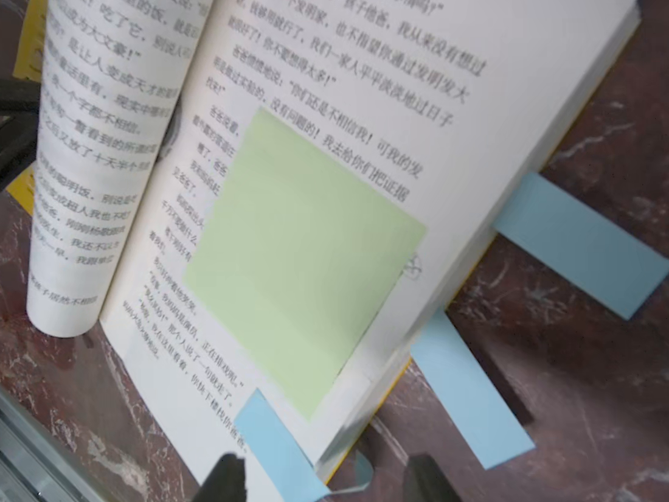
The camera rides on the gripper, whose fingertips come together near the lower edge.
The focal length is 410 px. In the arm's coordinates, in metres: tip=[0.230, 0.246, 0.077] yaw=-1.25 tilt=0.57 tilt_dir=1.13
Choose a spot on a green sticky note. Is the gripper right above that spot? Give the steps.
Green sticky note: pixel (305, 261)
Spot straight below the gripper: (385, 391)
Offset right in the picture ≈ -0.026 m
Offset up in the picture ≈ 0.040 m
Picture right, in the arm's axes = (cos(yaw), sin(yaw)) = (cos(-1.25), sin(-1.25)) = (0.315, -0.949)
Picture up, in the arm's axes = (-sin(yaw), cos(yaw)) = (0.949, 0.315)
Move = offset right × picture right + offset up × picture up = -0.026 × (0.315, -0.949) + 0.040 × (0.949, 0.315) = (0.030, 0.037) m
Goal = tip + move = (0.230, 0.246) + (0.030, 0.037) = (0.260, 0.283) m
Distance to move = √(0.030² + 0.037²) = 0.048 m
Lined up (within 0.02 m)? 0.048 ≥ 0.02, so no
